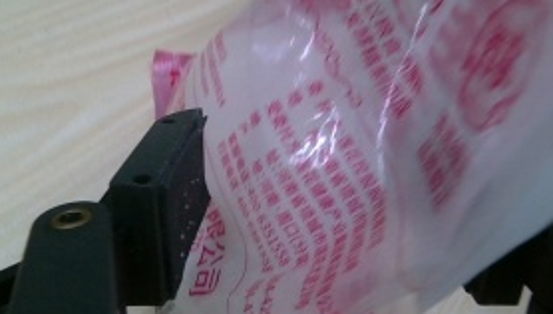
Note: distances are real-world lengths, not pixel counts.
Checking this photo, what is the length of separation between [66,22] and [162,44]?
47 millimetres

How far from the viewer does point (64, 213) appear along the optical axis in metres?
0.072

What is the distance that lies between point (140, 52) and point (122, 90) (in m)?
0.026

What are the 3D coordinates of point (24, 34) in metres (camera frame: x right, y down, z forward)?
(-0.117, -0.057, 0.199)

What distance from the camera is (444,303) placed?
0.547 feet

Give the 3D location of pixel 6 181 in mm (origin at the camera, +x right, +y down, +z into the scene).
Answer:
(-98, 9, 158)

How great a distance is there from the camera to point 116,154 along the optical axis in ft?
0.570

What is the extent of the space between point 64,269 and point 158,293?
20 millimetres

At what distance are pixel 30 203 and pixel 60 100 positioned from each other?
0.049m

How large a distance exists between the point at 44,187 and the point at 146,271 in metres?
0.105

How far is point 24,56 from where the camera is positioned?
19.1 centimetres

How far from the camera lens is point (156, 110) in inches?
7.39

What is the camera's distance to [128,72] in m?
0.199

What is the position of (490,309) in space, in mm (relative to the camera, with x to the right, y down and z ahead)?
(83, 59, 169)

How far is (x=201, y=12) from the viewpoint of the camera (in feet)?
0.766

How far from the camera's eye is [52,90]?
184mm

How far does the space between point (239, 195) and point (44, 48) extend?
0.153 m

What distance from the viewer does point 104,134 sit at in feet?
0.583
